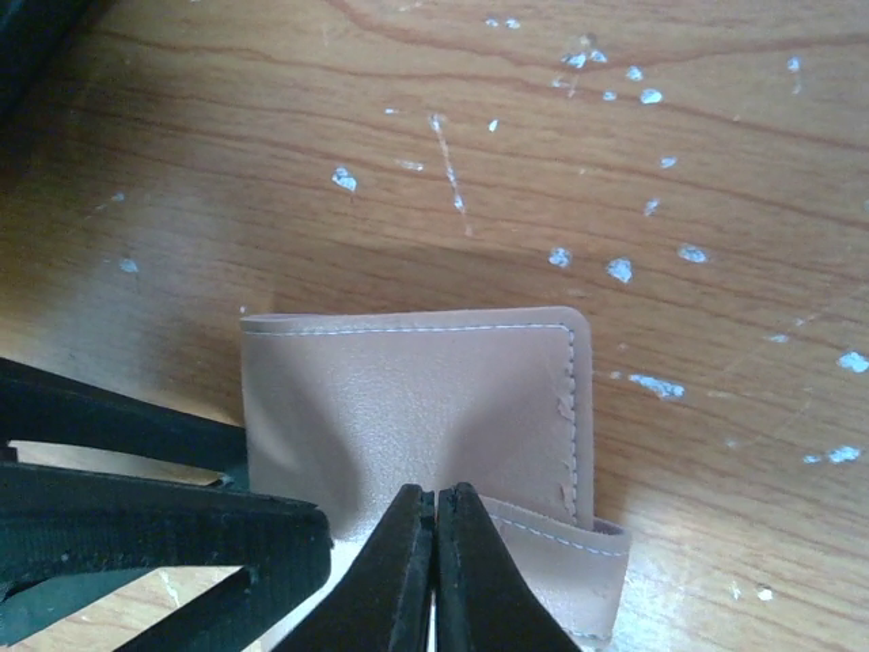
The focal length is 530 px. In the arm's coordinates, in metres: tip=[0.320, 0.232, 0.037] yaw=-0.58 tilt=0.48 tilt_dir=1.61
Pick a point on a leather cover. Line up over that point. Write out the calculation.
Leather cover: pixel (363, 406)
Going straight down, the gripper lands at: (477, 454)
Offset right in the picture: about -0.018 m
Offset up in the picture: about 0.016 m
Picture right, in the arm's axes = (cos(yaw), sin(yaw)) = (cos(-0.58), sin(-0.58)) = (0.836, -0.548)
Picture up, in the arm's axes = (-sin(yaw), cos(yaw)) = (0.548, 0.836)
Move = offset right * picture right + offset up * picture up = -0.018 * (0.836, -0.548) + 0.016 * (0.548, 0.836) = (-0.006, 0.023) m
Goal = tip + move = (0.320, 0.232) + (-0.006, 0.023) = (0.314, 0.255) m
Length of the move = sqrt((-0.006)^2 + 0.023^2) = 0.024 m
Already lined up (within 0.02 m)? 0.024 >= 0.02, so no
